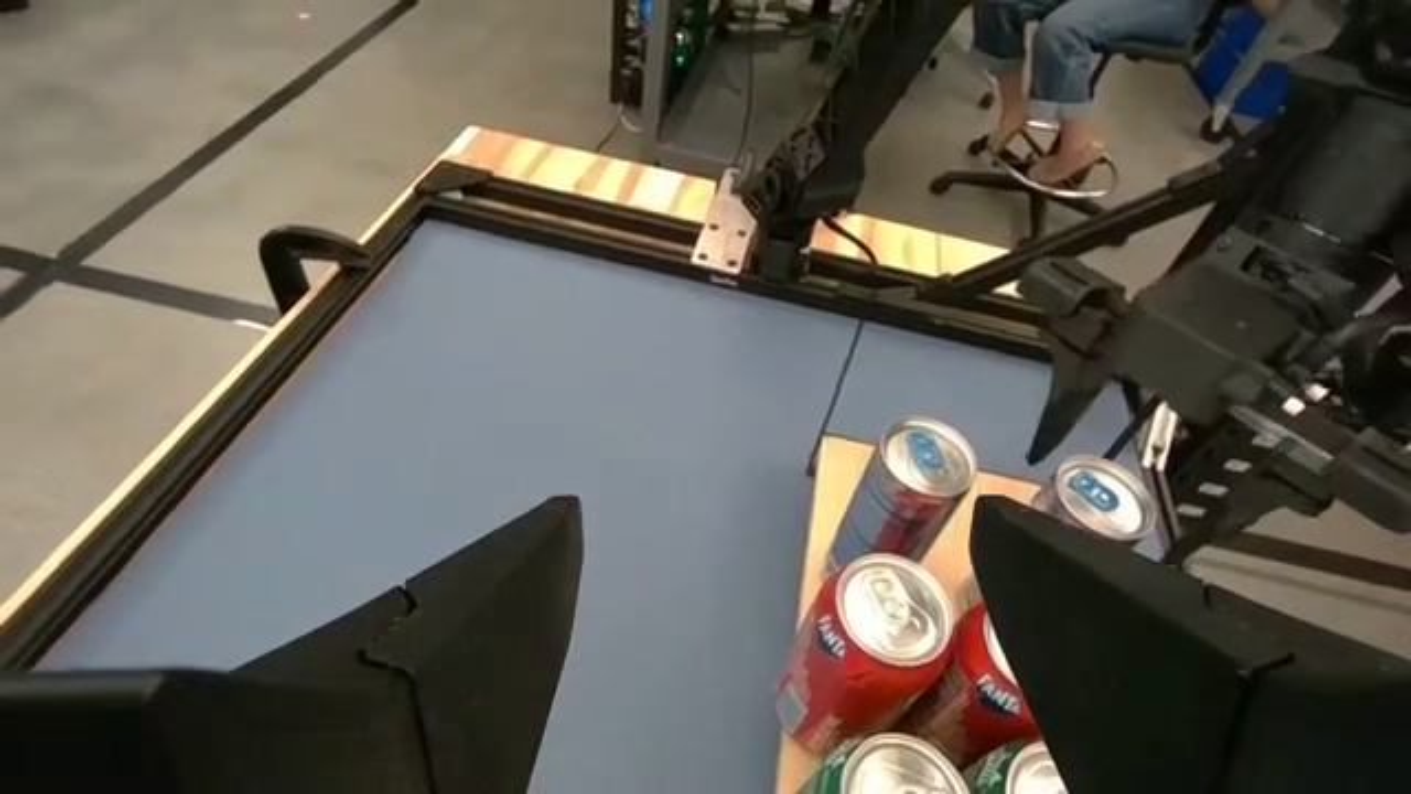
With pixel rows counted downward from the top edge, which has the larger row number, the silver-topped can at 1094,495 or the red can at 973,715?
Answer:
the red can
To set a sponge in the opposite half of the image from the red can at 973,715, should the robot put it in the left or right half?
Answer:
left
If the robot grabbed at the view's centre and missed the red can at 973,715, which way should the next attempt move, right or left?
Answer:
right
